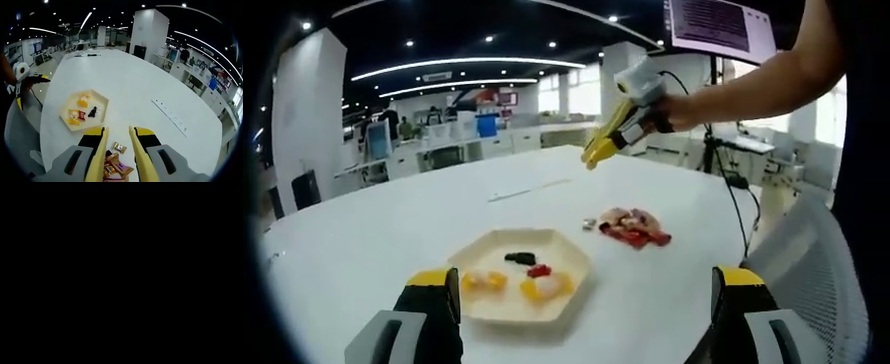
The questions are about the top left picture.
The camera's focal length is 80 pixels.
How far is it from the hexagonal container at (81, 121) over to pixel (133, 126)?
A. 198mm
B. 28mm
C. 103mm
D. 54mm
A
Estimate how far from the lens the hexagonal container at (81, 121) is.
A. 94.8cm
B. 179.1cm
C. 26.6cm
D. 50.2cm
C
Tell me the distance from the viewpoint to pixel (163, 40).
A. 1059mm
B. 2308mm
B
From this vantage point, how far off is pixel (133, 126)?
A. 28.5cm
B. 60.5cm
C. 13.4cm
A
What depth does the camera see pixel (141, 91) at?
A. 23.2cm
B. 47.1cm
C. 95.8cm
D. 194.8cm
B
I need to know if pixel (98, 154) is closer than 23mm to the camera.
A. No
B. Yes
A
